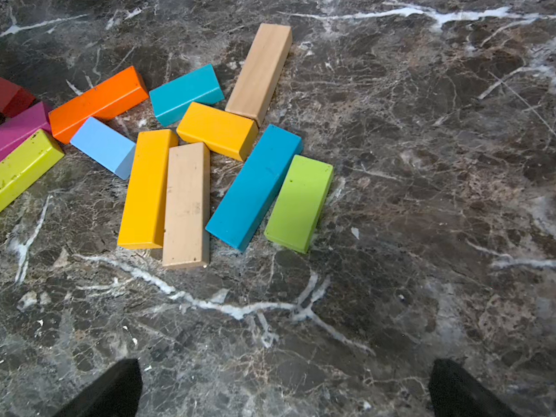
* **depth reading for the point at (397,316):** 181 mm.
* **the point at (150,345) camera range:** 202 mm.
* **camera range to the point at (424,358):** 171 mm.
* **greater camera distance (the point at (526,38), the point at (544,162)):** The point at (526,38).
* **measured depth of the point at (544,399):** 155 mm.
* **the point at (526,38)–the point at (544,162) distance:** 104 mm.
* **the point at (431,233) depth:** 193 mm.
